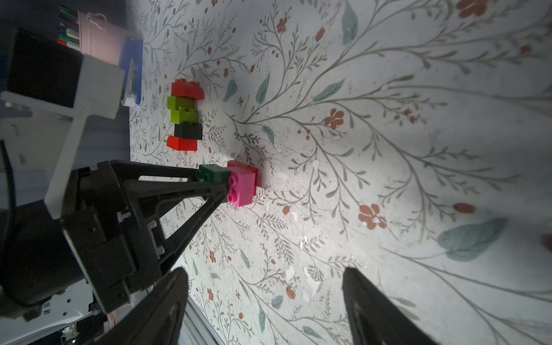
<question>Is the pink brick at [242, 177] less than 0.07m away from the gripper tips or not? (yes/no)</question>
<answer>no</answer>
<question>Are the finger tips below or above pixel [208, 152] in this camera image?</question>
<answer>below</answer>
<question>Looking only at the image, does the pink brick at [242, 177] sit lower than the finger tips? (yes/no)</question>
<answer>no</answer>
